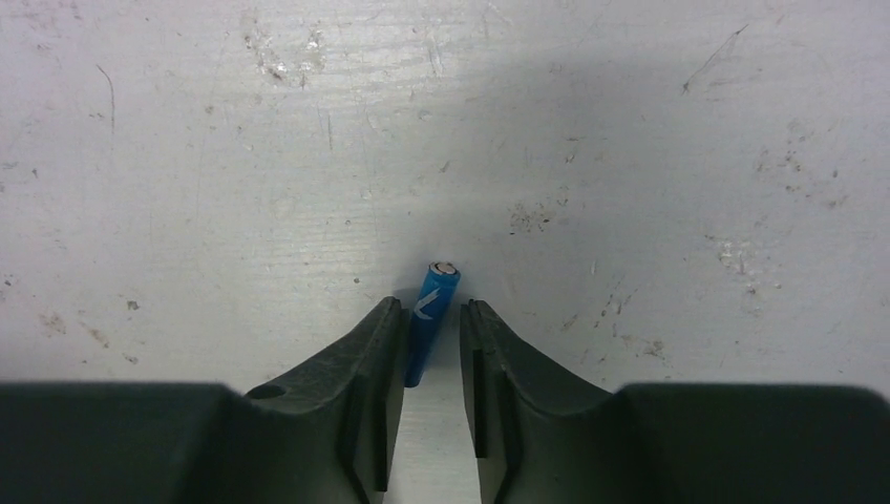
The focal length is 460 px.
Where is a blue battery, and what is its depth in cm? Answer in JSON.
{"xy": [443, 275], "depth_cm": 14.1}
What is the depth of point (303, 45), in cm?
12.9
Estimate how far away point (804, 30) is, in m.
0.12
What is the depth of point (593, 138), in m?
0.13
